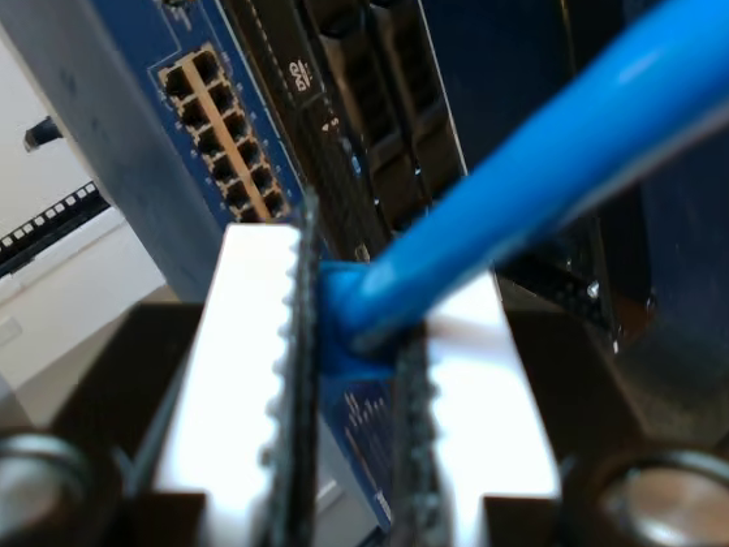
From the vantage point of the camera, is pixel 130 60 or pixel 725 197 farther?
pixel 725 197

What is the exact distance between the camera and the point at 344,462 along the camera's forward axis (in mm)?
435

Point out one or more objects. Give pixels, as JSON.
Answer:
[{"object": "bright blue cable", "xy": [565, 138]}]

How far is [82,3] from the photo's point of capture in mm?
306

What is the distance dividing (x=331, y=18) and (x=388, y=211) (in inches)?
4.06

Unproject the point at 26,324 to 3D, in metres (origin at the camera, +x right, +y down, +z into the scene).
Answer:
(-1.099, 0.168, 2.621)

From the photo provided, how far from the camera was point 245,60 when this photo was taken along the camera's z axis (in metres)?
0.334

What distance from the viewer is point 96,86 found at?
0.372 meters

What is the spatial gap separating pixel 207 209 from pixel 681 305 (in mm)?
388

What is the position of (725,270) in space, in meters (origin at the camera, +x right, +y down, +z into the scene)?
(0.240, -0.002, 0.527)

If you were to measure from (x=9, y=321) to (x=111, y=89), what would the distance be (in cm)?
248.3

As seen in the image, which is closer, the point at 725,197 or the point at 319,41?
the point at 319,41

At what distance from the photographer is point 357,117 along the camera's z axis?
1.196ft

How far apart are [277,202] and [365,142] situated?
5.0cm

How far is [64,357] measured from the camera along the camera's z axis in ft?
8.765

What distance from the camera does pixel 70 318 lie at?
2.672 metres

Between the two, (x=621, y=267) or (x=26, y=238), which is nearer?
(x=621, y=267)

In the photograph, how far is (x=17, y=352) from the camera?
8.594 ft
